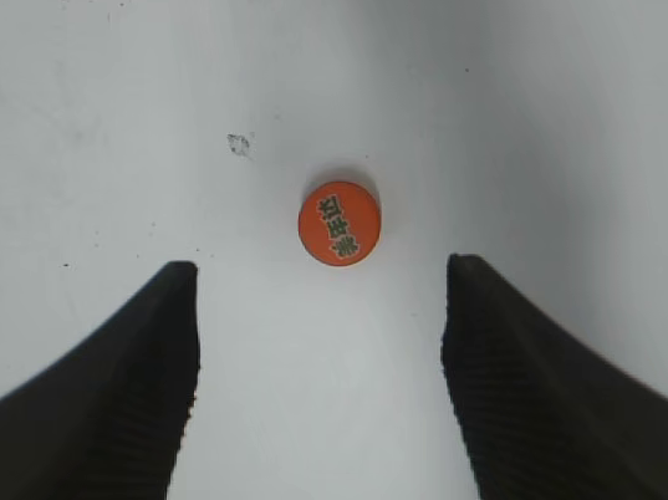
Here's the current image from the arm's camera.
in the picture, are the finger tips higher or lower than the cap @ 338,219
lower

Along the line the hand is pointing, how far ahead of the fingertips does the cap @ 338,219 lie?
0.076 m

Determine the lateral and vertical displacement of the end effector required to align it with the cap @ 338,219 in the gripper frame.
0.007 m to the right / 0.021 m down

